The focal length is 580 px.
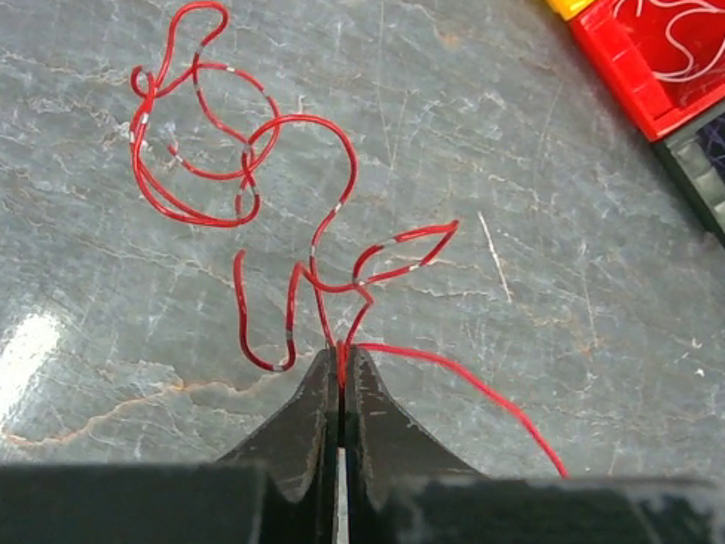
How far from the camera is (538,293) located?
1.436 ft

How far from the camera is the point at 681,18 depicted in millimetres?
547

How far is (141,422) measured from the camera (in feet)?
1.000

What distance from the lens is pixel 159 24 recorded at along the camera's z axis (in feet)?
1.141

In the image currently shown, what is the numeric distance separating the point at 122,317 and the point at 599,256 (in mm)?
360

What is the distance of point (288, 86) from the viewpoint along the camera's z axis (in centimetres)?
37.8

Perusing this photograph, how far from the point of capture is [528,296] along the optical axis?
17.04 inches

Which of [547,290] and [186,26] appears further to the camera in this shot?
[547,290]

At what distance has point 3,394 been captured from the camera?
0.280 meters

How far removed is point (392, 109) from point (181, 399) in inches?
9.39

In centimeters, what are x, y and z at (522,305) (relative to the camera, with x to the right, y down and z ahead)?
(11.7, 2.5, 42.9)

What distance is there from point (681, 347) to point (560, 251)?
0.148m

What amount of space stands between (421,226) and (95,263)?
20.8 centimetres

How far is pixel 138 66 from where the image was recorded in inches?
13.31

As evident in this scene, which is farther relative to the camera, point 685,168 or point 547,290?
point 685,168

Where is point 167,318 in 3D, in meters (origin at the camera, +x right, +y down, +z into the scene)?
(-0.108, 0.026, 0.320)

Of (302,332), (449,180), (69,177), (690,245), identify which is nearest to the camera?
(69,177)
